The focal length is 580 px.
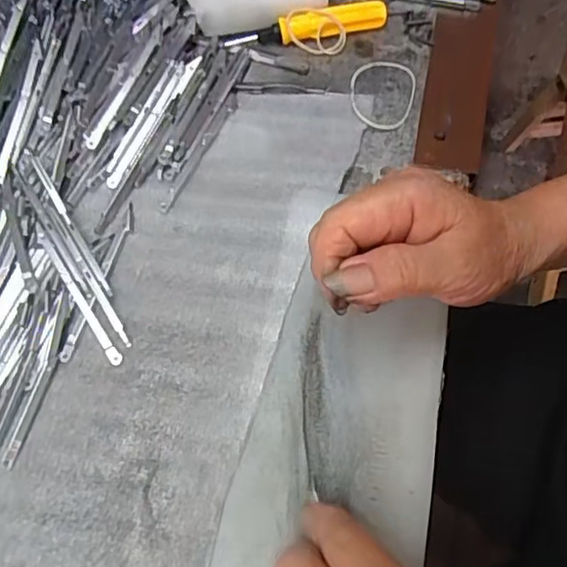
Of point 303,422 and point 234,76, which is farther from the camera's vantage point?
point 234,76

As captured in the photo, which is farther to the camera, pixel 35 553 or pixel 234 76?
pixel 234 76

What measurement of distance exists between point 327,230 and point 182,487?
14.1cm

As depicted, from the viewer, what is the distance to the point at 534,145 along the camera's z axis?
1.051 meters

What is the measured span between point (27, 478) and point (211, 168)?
0.632 feet

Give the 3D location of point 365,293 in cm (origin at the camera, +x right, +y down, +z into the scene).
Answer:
(3.4, 0.5, 23.9)

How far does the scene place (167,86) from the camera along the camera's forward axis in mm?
360

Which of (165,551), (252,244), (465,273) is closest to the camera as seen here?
(465,273)

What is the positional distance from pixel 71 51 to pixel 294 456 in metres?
0.265

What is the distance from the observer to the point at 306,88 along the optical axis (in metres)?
0.372

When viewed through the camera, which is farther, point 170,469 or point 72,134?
point 72,134

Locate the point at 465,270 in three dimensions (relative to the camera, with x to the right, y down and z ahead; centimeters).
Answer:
(7.6, -0.5, 23.7)

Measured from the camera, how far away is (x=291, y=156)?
1.131ft

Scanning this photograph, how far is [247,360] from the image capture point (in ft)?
0.965

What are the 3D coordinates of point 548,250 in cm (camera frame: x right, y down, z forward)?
(12.5, -1.5, 26.9)

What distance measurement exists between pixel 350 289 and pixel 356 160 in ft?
0.442

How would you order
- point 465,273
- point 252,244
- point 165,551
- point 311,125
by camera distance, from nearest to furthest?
point 465,273 → point 165,551 → point 252,244 → point 311,125

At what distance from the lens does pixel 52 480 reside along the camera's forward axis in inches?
11.15

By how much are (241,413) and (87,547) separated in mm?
93

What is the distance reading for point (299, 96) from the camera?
0.368m

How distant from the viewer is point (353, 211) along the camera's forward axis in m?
0.241

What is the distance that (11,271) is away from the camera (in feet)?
1.048
